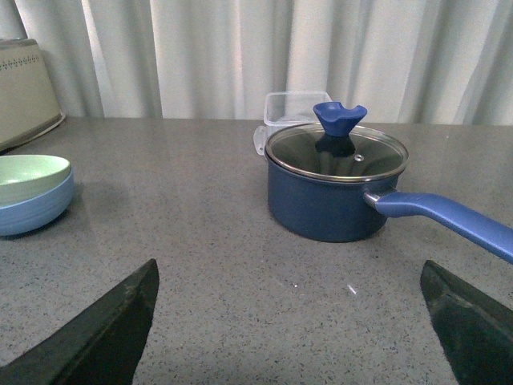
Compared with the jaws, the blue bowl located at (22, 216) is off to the left.
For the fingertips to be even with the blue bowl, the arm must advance 22 centimetres.
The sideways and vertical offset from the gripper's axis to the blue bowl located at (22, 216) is 27 centimetres left and 13 centimetres down.
